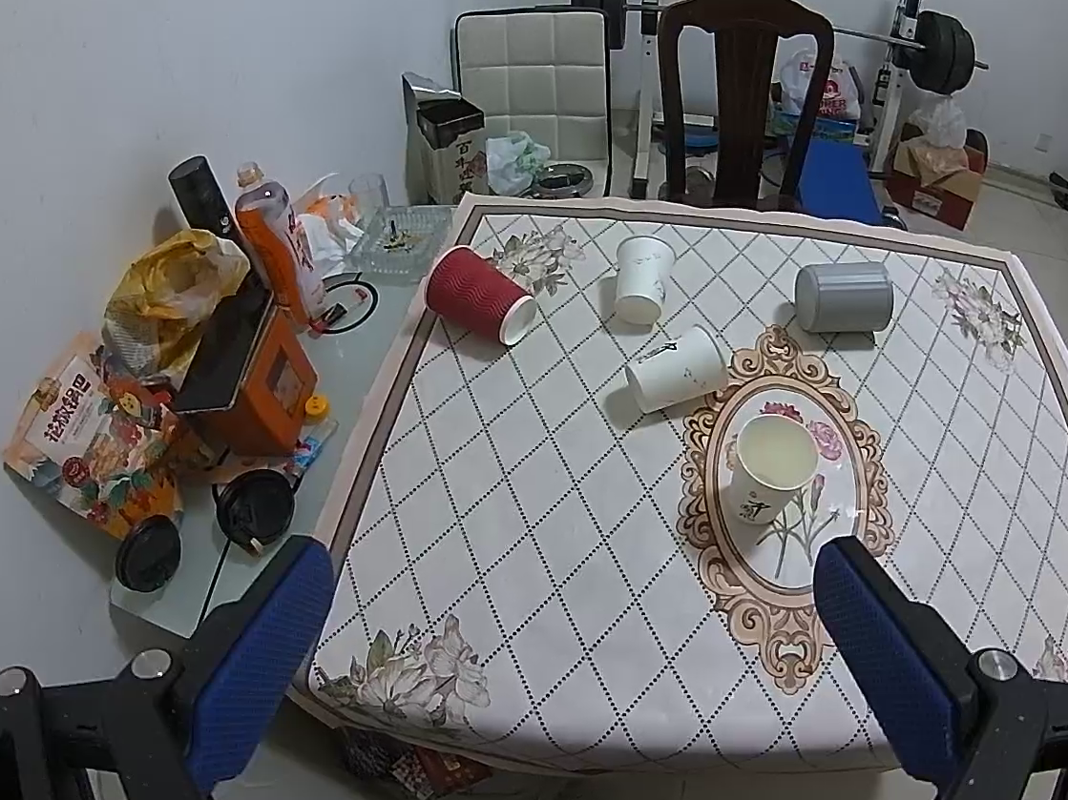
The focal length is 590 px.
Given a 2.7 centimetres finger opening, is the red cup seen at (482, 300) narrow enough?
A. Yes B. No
B
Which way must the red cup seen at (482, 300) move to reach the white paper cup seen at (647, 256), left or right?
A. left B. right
B
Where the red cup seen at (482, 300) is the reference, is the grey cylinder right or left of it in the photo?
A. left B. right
B
